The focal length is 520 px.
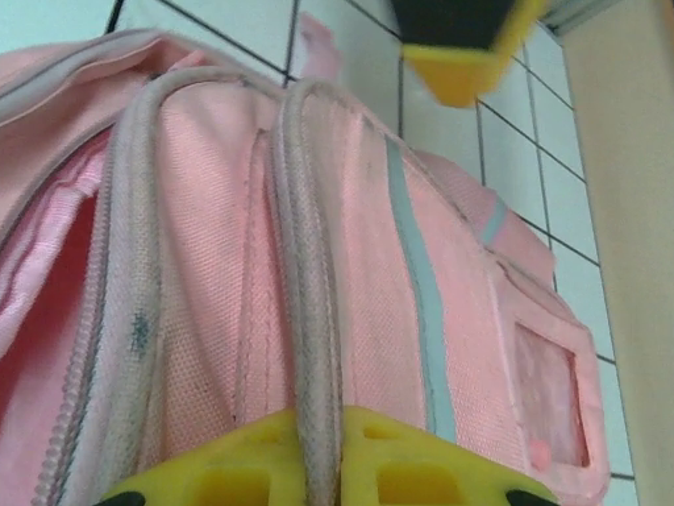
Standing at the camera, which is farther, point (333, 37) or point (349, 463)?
point (333, 37)

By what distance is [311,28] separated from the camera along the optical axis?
33.9cm

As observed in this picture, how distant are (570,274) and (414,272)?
0.393 meters

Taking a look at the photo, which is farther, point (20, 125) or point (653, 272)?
point (653, 272)

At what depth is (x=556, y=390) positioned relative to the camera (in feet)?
1.023

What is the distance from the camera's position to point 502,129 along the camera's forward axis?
0.484 m

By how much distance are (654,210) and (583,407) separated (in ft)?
1.092

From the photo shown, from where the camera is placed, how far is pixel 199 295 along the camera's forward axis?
106mm

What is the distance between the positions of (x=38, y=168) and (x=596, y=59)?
2.242 feet

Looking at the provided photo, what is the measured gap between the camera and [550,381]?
0.312 metres

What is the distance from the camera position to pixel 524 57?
1.873 feet

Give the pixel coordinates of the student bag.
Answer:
(206,227)

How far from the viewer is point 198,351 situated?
0.330 feet

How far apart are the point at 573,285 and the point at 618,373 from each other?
10.5cm

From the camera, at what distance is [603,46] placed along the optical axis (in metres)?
0.662

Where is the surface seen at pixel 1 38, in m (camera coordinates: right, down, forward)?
(-0.137, -0.087, 0.202)

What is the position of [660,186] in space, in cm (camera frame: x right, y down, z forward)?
(34.1, -7.0, 56.3)

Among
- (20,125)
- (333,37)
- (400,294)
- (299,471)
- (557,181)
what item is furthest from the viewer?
(557,181)
